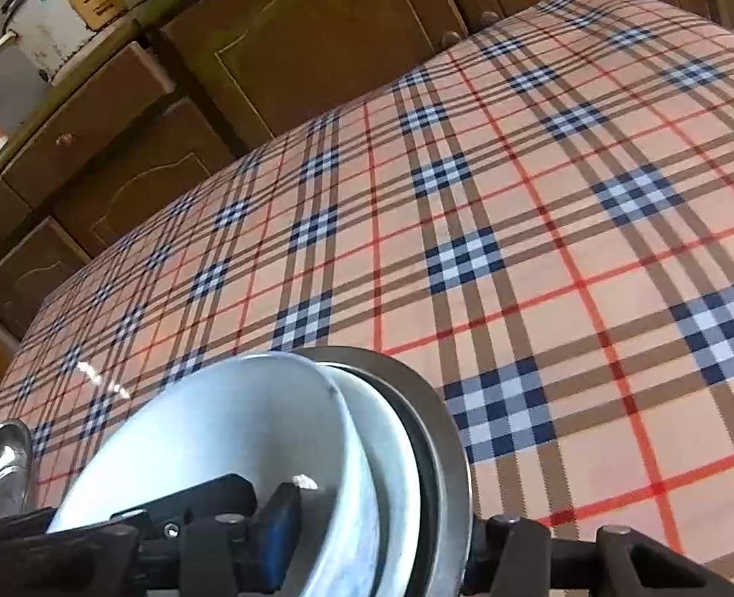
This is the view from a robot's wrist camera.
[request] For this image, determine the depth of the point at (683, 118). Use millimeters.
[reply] 260 millimeters
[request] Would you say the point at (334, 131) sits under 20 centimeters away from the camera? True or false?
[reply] false
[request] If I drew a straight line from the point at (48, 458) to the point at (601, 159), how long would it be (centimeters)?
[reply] 47.8 centimeters
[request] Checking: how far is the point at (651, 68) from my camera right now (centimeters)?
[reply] 31.4 centimeters
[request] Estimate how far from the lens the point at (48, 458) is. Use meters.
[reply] 0.364 meters
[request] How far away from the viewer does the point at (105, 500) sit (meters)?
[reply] 0.150 meters
